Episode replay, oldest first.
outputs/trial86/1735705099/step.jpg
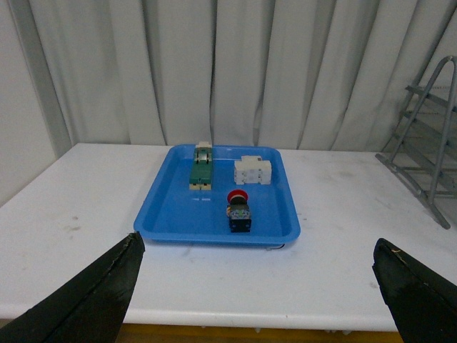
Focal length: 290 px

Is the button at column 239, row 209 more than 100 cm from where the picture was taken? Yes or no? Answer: No.
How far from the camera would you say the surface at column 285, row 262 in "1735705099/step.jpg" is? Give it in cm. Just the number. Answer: 43.0
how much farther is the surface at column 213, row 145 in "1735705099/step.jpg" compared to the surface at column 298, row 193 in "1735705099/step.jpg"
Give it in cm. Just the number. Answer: 11.0
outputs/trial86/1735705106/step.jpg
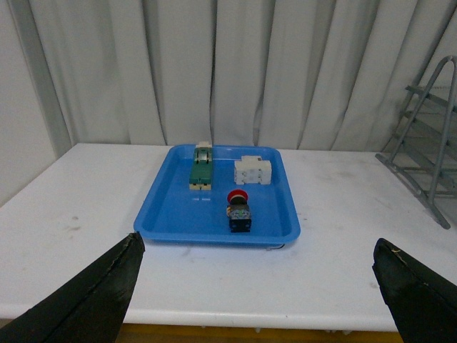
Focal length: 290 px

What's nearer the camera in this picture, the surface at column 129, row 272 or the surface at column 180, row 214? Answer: surface at column 129, row 272
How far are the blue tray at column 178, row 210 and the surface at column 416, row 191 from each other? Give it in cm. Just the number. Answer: 48.9
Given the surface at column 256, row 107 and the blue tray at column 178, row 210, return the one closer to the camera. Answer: blue tray at column 178, row 210
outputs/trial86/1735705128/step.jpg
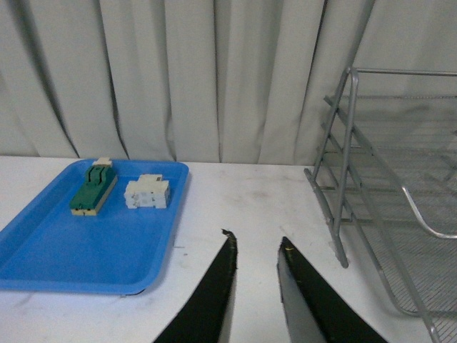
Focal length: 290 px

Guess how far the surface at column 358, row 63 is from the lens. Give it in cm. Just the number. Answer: 53.2
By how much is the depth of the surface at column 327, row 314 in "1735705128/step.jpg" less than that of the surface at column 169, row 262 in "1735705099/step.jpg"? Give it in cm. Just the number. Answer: 36.1
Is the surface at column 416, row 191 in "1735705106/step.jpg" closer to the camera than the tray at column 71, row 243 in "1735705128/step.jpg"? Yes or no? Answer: No.
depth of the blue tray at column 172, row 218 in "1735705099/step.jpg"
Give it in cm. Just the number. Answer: 51.2
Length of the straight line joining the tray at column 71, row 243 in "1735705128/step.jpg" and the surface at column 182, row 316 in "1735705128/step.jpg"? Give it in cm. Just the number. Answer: 47.7
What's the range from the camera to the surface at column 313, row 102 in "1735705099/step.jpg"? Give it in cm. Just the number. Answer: 67.2
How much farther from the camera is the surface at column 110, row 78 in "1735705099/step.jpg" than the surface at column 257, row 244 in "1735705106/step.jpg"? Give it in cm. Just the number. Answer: 22.5
